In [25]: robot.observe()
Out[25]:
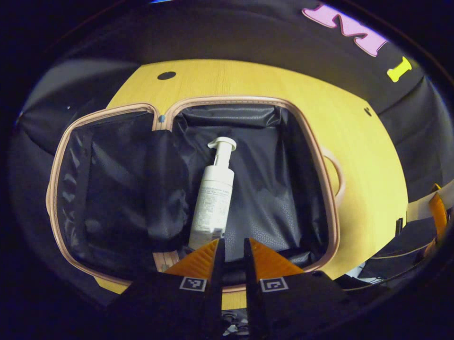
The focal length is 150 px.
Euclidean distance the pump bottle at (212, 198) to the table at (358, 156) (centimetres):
42.8
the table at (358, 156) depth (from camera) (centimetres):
32.1
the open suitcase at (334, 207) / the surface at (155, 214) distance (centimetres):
22.7
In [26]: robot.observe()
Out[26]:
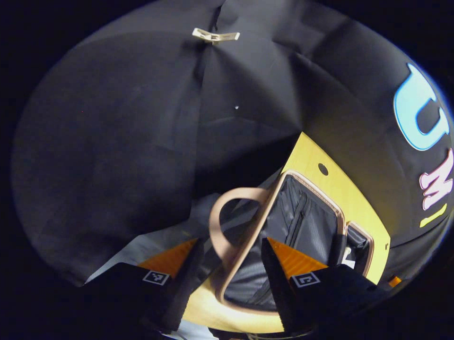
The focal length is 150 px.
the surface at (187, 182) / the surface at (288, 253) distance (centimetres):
42.4
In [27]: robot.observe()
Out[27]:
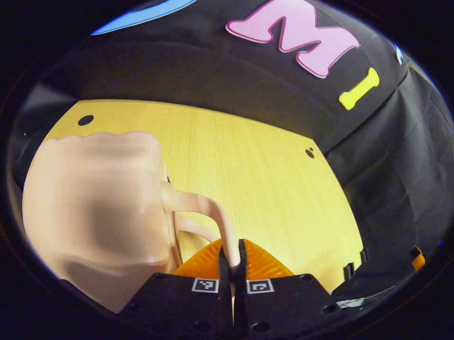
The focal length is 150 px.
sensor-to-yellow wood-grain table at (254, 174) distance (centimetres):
40.5
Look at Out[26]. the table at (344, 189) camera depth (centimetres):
46.1
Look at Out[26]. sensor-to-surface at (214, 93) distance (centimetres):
37.7
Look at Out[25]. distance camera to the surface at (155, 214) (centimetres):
14.9
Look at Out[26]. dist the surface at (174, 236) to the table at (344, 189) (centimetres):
89.8
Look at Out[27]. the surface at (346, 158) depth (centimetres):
77.8
